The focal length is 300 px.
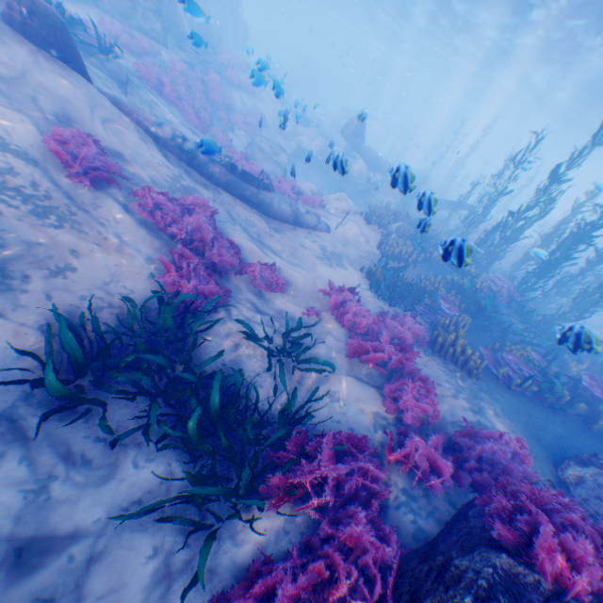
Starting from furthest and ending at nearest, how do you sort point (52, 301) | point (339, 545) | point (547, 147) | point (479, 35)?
point (547, 147)
point (479, 35)
point (52, 301)
point (339, 545)

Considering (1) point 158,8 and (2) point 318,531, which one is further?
(1) point 158,8

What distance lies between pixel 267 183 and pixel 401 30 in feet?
138

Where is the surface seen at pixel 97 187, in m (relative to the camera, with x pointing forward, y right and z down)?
(6.48, -4.39, -2.44)

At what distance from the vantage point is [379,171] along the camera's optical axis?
2330cm

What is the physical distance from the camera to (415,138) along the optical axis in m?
53.2

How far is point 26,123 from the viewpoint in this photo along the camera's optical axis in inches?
244

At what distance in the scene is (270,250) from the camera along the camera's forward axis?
9.40 m

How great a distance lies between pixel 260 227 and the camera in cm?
1010

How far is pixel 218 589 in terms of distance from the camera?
3311 millimetres

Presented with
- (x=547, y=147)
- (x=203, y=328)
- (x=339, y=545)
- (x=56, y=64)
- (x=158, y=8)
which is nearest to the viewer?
(x=339, y=545)

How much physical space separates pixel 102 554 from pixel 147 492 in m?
0.67

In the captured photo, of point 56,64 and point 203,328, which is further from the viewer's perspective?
point 56,64

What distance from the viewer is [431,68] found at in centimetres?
4725

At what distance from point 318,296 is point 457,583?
6362mm

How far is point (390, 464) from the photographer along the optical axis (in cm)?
492

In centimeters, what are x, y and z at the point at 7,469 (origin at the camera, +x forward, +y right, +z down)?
(332, -324, 185)

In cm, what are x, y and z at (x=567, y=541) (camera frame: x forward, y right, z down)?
(311, 275, 247)

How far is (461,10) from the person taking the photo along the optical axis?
23.5 metres

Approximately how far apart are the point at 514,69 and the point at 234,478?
40132mm

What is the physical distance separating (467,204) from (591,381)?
579 inches

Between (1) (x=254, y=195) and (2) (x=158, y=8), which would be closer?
(1) (x=254, y=195)

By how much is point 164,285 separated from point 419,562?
5.78 metres
